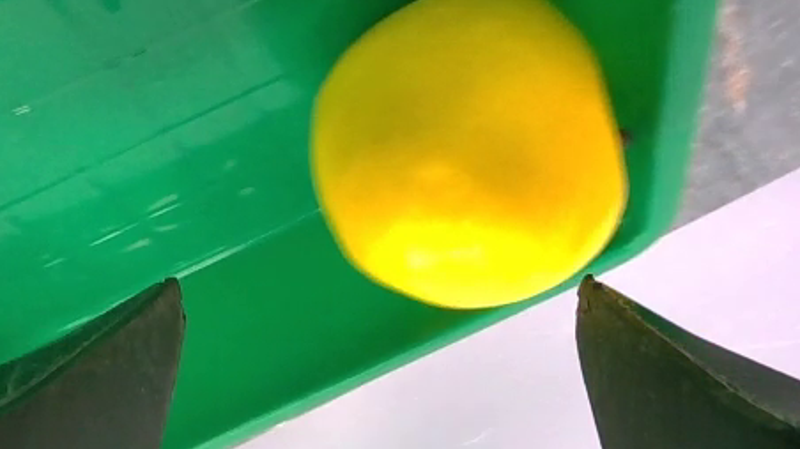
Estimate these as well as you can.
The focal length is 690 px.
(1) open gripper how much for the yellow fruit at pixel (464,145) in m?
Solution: 0.071 meters.
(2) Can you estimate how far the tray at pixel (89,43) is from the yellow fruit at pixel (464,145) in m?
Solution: 0.090 meters.
